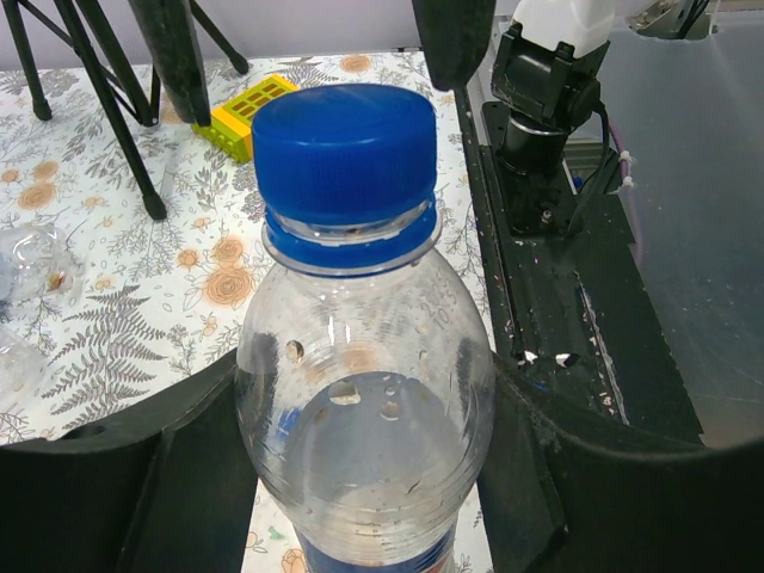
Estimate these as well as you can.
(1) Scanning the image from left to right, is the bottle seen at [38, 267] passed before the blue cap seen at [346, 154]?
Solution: yes
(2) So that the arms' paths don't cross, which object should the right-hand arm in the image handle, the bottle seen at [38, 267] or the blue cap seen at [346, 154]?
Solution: the blue cap
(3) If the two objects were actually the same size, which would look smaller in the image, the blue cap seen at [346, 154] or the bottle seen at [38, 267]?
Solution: the bottle
